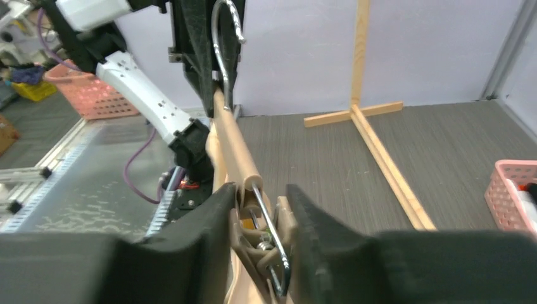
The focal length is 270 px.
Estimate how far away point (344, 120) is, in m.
0.75
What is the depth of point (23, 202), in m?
0.70
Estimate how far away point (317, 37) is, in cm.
71.5
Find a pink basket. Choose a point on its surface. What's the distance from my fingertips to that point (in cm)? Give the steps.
Where the fingertips would meet: pixel (259, 188), depth ~ 14.9 cm
Pink basket: pixel (97, 101), depth ~ 88.5 cm
Forward = object depth - fingertip depth = 88.5 - 14.9 = 73.6 cm
Right of the fingertips ~ -54.2 cm
Down from the fingertips ~ -19.3 cm
Distance = sqrt(forward**2 + right**2 + down**2) = sqrt(73.6**2 + (-54.2)**2 + (-19.3)**2) = 93.4 cm
